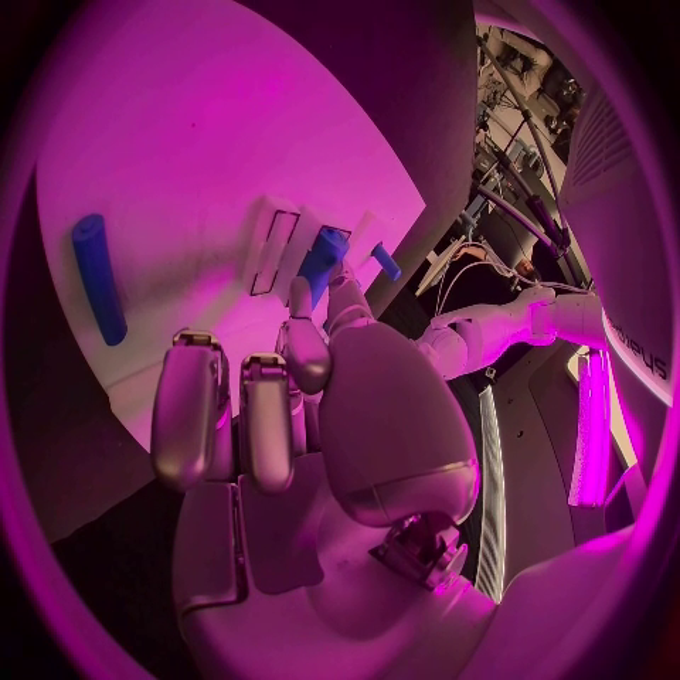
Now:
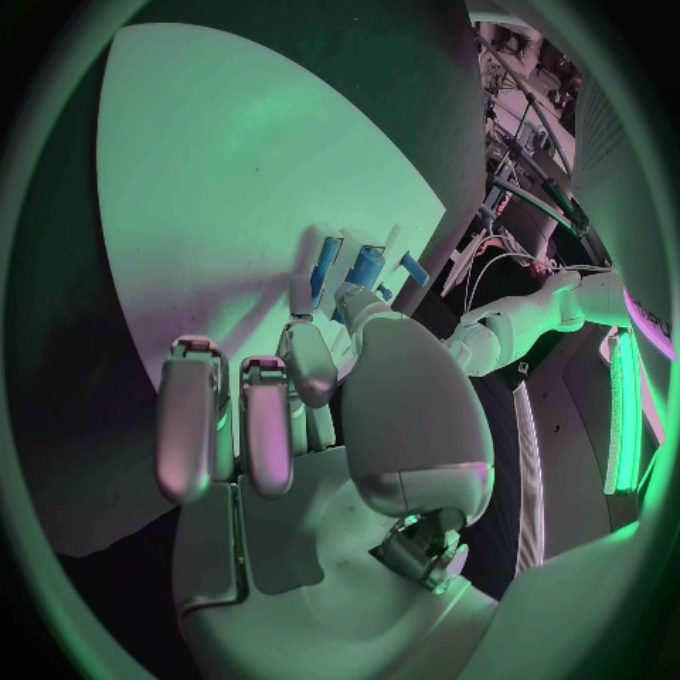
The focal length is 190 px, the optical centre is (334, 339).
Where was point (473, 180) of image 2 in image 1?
[458, 181]
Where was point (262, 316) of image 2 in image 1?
[207, 298]
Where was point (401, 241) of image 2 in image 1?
[373, 230]
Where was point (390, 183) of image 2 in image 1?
[363, 163]
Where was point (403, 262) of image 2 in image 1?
[374, 254]
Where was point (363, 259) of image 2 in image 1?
[323, 242]
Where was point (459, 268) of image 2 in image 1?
[435, 270]
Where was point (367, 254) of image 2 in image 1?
[329, 236]
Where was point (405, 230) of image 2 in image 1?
[379, 219]
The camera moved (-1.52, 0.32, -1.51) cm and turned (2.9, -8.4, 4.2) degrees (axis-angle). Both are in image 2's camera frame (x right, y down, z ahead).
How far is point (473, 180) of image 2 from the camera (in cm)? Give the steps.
Same point in image 1: (458, 181)
Lens distortion: too large to triangulate
Depth by eye ≈ 28.6 cm
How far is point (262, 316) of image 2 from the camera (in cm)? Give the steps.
Same point in image 1: (207, 298)
Lens distortion: too large to triangulate
Depth by eye ≈ 13.5 cm
